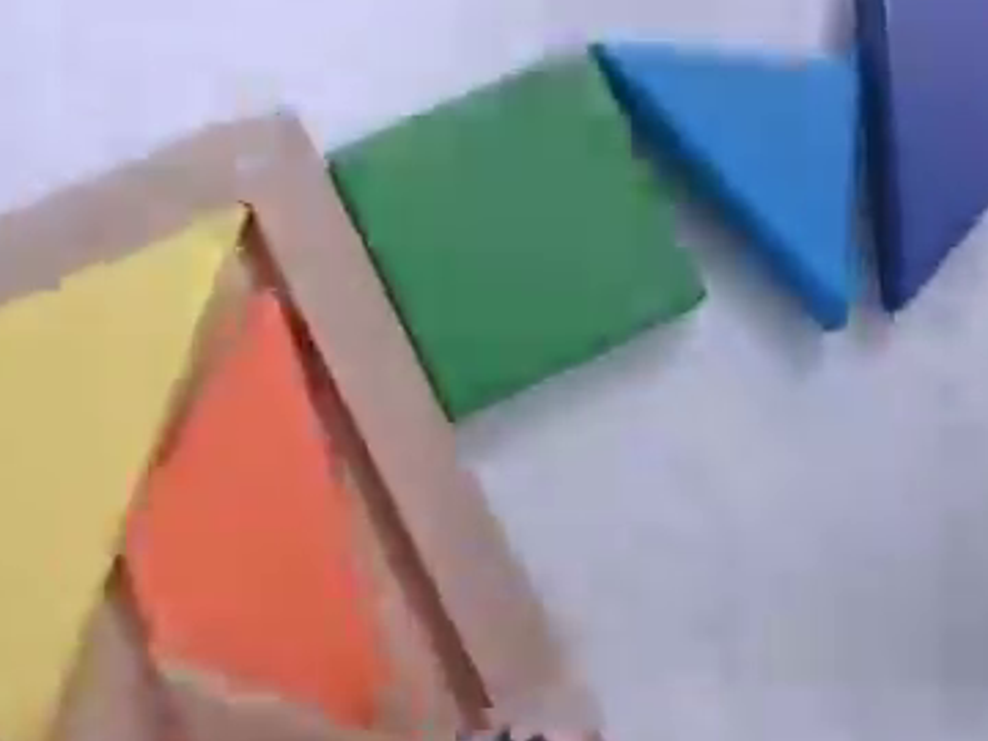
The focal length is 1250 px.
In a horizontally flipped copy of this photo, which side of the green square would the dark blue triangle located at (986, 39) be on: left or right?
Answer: left
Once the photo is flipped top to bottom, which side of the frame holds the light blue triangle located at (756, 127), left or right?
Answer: right
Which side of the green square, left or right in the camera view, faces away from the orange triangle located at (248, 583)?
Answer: right
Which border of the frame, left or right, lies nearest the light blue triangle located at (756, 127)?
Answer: right
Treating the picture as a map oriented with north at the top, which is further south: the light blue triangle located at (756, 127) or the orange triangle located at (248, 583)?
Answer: the orange triangle
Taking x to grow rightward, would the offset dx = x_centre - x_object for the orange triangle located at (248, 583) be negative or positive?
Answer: positive
